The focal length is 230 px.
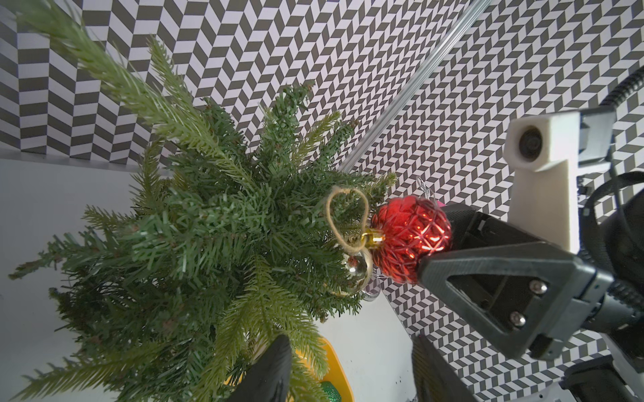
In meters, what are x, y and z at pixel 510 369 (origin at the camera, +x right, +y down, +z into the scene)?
(0.495, 0.424, 0.636)

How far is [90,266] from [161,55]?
137 millimetres

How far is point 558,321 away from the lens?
129mm

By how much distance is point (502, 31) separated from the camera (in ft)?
1.998

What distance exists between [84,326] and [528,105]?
873 millimetres

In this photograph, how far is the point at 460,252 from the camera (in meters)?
0.130

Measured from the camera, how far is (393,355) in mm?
645

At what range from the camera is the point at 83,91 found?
0.353 metres

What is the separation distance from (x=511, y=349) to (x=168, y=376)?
23.5cm

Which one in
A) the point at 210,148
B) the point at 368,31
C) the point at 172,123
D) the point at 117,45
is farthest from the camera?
the point at 368,31

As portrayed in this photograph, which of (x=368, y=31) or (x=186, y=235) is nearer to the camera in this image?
(x=186, y=235)

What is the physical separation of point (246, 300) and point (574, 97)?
808 mm

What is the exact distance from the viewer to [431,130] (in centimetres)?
72.2

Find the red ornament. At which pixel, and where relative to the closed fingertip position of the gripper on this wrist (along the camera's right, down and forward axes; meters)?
[405, 240], offset (0.041, -0.034, 0.036)

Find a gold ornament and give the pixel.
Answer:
[357,271]

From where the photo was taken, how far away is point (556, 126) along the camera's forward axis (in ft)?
0.432

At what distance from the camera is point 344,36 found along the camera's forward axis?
1.608ft

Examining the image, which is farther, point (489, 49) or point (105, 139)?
point (489, 49)

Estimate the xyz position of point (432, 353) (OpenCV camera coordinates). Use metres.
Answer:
(0.032, 0.045, 0.075)
